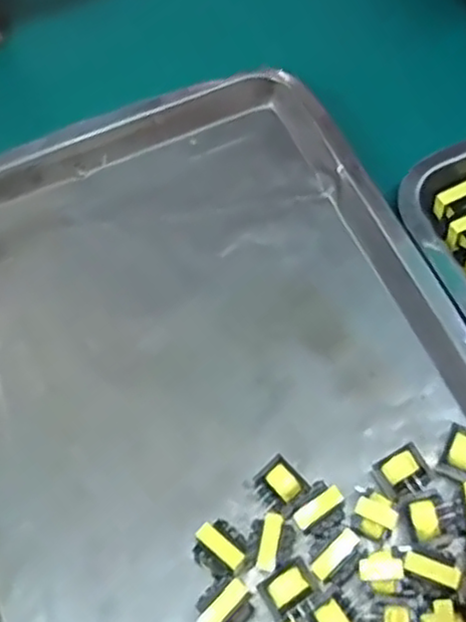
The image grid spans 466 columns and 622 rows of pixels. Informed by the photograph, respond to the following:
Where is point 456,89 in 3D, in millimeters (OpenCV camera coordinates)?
(299, -296, 868)

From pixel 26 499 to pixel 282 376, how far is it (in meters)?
0.14

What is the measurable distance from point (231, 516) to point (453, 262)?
179mm

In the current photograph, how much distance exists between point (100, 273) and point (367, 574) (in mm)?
222

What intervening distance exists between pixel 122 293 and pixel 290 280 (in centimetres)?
10.0

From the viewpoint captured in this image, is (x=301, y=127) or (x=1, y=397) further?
(x=301, y=127)

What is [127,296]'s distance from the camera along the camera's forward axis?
41.0cm

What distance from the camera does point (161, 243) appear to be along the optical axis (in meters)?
0.42

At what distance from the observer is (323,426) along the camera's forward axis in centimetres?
36.4

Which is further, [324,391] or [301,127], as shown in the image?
[301,127]

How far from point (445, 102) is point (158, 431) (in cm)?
70.2

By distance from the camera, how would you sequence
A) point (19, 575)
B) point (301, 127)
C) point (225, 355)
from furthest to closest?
point (301, 127) → point (225, 355) → point (19, 575)

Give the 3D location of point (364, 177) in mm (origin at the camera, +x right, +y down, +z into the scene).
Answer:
(79, -80, 397)

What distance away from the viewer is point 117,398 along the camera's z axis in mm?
388

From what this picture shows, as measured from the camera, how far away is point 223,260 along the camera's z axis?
1.340ft

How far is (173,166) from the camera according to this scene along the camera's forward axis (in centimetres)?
44.1

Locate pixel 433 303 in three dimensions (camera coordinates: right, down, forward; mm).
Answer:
(108, -4, 362)

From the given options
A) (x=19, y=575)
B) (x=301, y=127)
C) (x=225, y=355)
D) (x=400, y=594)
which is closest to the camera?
(x=400, y=594)

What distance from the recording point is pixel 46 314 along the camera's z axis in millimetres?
412

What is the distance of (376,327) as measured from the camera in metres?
0.38

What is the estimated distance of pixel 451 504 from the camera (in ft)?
1.05

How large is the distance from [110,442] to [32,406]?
0.05 m

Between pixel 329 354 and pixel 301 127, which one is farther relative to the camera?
pixel 301 127
